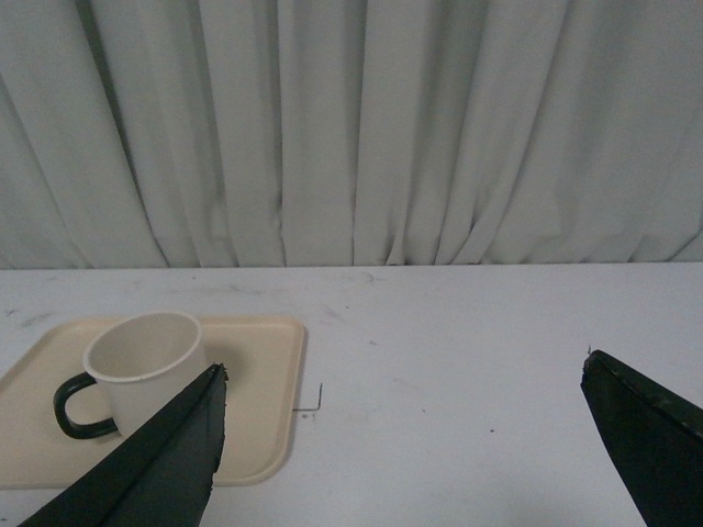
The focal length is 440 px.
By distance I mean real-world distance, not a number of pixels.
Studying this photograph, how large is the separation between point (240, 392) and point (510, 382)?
0.920 feet

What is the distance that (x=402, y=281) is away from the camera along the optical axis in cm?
62.5

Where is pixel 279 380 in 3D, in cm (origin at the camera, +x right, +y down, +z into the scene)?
(-7.6, 11.7, 45.9)

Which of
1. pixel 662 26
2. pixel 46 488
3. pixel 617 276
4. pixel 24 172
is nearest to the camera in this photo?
pixel 46 488

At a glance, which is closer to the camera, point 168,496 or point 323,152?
point 168,496

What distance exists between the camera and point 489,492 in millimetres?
353

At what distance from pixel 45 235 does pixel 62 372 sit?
0.824ft

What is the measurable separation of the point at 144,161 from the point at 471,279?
0.468 metres

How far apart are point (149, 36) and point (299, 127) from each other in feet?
0.592

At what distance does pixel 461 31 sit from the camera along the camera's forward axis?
48.2 centimetres

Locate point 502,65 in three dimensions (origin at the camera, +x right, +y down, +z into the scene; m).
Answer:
(0.167, -0.227, 0.483)

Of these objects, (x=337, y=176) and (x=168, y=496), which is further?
(x=337, y=176)

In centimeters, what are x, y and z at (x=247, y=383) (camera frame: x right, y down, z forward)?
(-10.9, 12.0, 45.6)

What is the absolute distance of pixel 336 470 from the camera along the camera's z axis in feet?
1.216

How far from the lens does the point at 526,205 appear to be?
0.595m

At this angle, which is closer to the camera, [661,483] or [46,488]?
[661,483]

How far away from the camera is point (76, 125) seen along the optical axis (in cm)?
51.5

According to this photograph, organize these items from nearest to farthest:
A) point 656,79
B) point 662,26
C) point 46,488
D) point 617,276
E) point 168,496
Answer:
point 168,496, point 46,488, point 662,26, point 656,79, point 617,276

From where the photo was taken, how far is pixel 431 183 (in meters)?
0.582

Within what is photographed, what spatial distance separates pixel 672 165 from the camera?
0.560 metres

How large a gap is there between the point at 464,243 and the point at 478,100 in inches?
8.06

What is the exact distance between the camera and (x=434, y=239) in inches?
25.04

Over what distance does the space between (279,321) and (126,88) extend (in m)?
0.324
